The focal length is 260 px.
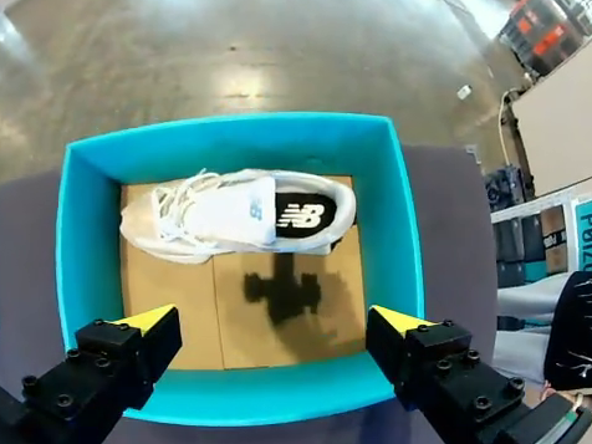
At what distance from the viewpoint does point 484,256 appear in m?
0.419

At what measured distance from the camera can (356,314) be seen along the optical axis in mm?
356

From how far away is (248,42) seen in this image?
133.7 cm

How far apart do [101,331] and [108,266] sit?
0.285 m

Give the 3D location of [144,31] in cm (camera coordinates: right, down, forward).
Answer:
(-104.1, -135.4, 125.3)

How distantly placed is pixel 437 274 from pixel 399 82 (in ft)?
5.018

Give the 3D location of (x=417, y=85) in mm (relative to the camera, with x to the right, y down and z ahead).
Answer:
(854, -926, 1486)

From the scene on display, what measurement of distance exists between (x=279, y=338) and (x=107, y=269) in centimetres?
25.3

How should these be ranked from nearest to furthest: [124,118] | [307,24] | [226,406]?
[226,406], [124,118], [307,24]

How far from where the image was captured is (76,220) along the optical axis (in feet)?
0.714

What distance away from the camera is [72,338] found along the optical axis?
6.98 inches

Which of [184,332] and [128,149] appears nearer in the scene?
[128,149]

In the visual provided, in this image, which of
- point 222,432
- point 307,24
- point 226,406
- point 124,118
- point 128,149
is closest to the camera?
point 226,406

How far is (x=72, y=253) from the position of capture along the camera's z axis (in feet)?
0.677

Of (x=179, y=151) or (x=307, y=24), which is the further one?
(x=307, y=24)

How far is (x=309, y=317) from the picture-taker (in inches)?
13.62

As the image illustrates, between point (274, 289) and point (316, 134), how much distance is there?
206 mm

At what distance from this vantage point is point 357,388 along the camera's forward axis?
23.7cm

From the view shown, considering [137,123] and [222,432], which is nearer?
[222,432]

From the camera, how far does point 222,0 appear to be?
1395 millimetres

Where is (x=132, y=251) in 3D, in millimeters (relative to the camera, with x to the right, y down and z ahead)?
(-233, 45, 321)

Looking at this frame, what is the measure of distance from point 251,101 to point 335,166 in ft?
3.611

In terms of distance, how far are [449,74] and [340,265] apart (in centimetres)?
211.2
